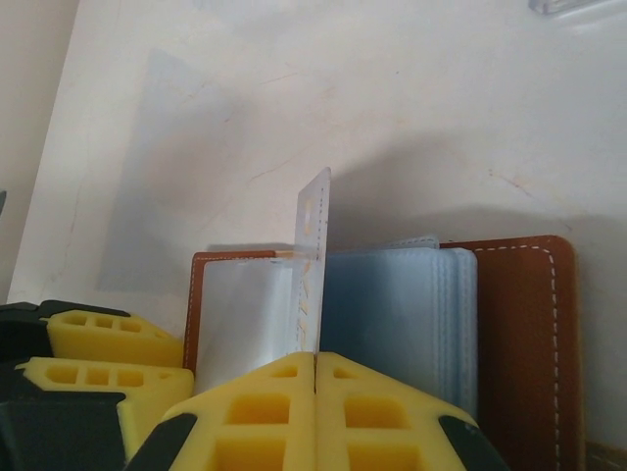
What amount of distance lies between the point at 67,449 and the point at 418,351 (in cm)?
12.5

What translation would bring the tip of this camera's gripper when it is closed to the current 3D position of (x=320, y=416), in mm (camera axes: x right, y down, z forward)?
(0, -4, -30)

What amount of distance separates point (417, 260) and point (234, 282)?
3.69 inches

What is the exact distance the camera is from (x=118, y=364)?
0.15 m

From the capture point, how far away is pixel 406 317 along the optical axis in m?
0.09

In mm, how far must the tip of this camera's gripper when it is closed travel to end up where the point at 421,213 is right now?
57

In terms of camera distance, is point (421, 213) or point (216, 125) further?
point (216, 125)

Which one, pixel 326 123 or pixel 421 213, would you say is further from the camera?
pixel 326 123

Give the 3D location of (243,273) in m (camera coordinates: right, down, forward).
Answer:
(-0.028, 0.015, 0.158)

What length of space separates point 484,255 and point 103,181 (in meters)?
0.32

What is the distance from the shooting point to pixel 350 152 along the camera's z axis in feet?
0.46

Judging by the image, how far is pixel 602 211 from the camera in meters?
0.09

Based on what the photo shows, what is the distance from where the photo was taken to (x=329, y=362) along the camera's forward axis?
85mm

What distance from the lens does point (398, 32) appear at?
136 millimetres

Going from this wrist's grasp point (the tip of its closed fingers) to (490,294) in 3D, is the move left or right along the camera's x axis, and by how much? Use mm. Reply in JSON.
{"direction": "right", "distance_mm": 41}

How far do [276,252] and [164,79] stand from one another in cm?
18.3

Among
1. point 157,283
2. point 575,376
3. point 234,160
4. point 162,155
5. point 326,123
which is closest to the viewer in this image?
point 575,376

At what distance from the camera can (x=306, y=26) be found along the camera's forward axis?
0.561ft

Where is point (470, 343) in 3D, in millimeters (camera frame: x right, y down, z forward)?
(33, 22, 79)

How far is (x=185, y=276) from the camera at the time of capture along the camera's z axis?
0.669 ft

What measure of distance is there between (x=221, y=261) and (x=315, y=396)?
11.1 cm

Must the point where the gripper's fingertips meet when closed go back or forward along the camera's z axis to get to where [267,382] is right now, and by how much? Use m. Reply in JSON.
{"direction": "back", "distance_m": 0.019}

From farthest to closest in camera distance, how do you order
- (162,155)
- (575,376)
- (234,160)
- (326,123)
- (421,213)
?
(162,155) → (234,160) → (326,123) → (421,213) → (575,376)

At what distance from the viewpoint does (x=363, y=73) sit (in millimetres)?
143

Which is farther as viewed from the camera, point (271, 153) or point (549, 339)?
point (271, 153)

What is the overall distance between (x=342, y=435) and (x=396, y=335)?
0.03 meters

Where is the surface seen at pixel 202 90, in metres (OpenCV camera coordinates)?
(-0.065, -0.085, 0.226)
